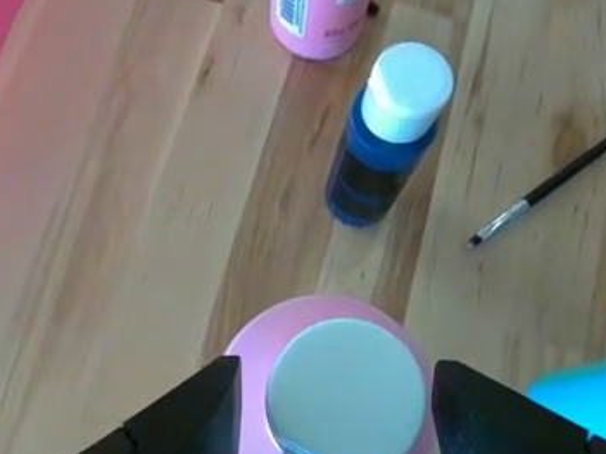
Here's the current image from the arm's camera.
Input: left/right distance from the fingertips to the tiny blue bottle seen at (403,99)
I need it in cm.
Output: It comes to 2.6 centimeters to the right.
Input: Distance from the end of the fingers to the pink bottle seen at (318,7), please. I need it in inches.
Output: Approximately 8.4 inches.
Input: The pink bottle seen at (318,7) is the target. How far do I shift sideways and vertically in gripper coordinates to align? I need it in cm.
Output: The gripper should go 0.2 centimeters to the right and 9.3 centimeters up.
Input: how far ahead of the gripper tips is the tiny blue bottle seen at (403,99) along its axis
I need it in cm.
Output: 9.5 centimeters from the fingertips.
